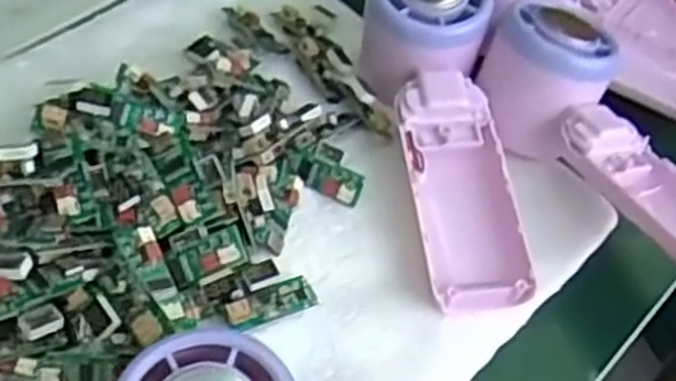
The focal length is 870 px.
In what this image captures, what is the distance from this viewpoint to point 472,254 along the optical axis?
345 millimetres

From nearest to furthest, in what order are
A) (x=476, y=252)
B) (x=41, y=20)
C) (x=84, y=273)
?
(x=84, y=273), (x=476, y=252), (x=41, y=20)

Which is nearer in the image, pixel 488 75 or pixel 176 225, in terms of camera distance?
pixel 176 225

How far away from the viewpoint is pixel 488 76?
1.273 ft

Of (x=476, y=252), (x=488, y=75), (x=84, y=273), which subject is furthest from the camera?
(x=488, y=75)

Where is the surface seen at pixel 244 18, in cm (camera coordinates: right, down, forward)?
(-4.5, -8.2, 42.5)

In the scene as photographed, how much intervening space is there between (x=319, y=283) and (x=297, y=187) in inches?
1.74

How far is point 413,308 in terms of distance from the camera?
0.343 metres

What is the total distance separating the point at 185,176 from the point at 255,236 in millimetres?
36

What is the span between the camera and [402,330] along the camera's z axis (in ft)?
1.107

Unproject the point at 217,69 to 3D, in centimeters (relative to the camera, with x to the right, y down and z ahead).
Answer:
(-5.2, -5.3, 38.7)

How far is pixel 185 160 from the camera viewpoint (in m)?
0.334

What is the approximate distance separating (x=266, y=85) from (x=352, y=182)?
0.067 metres

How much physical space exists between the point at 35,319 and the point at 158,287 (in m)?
0.042

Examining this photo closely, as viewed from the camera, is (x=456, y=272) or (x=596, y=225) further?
(x=596, y=225)

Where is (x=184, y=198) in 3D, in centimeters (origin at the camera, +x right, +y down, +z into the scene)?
(-5.7, 0.3, 32.7)

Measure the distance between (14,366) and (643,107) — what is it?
302 mm

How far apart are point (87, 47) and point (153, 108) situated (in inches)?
2.95

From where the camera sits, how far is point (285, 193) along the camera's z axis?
1.189 ft

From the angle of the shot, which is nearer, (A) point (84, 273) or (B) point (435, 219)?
(A) point (84, 273)

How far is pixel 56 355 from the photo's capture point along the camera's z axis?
0.306 m

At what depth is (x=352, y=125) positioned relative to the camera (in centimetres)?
39.1

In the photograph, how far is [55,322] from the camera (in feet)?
0.990
